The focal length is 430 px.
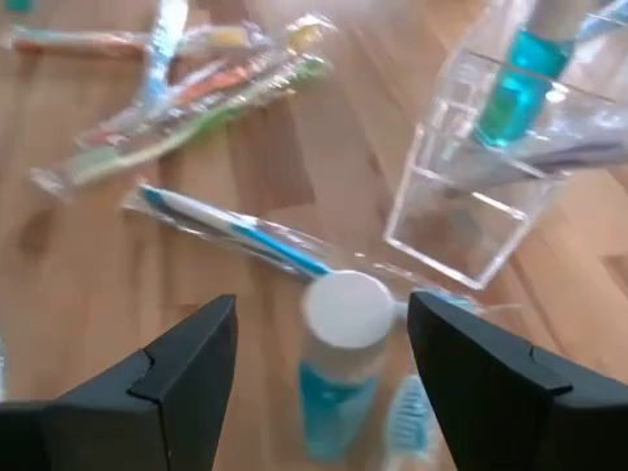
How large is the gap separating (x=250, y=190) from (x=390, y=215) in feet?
0.262

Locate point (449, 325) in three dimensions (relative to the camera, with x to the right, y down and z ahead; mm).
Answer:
(27, 18, 85)

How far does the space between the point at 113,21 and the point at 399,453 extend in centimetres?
37.6

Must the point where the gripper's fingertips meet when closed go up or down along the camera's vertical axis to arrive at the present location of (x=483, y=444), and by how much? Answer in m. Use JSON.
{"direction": "down", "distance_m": 0.018}

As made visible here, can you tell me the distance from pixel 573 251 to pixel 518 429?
19.1 centimetres

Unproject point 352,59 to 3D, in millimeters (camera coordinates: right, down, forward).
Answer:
(29, -133, 320)

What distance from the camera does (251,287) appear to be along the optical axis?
0.672ft

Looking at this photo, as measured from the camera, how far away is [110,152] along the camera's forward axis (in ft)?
0.793

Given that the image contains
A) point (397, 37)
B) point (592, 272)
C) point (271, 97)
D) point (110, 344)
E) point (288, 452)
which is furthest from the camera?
point (397, 37)

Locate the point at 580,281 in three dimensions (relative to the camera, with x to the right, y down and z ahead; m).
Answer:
(0.131, 0.023, 0.215)

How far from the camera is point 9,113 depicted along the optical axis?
0.272 metres

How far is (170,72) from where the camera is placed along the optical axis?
0.304 m

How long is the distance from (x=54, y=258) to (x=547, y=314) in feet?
0.800

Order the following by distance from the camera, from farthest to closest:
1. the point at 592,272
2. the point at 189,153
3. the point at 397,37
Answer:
1. the point at 397,37
2. the point at 189,153
3. the point at 592,272

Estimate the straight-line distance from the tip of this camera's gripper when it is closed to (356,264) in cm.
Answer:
10.7

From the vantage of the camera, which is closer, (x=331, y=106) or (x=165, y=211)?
(x=165, y=211)

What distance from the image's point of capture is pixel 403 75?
1.023 feet

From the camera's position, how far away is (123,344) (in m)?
0.184

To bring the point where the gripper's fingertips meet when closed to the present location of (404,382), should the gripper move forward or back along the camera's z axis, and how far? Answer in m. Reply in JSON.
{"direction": "forward", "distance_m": 0.068}

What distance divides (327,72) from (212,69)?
0.273ft

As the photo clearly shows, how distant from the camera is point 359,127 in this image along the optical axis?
27.7 centimetres

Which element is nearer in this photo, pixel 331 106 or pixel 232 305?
pixel 232 305

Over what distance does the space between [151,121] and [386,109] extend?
156 millimetres

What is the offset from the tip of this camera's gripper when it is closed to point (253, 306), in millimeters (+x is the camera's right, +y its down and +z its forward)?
(-33, 15, 89)

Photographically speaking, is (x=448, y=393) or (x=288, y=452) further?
(x=288, y=452)

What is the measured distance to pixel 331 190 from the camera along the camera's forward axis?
0.800 ft

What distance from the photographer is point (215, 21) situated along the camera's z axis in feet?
1.139
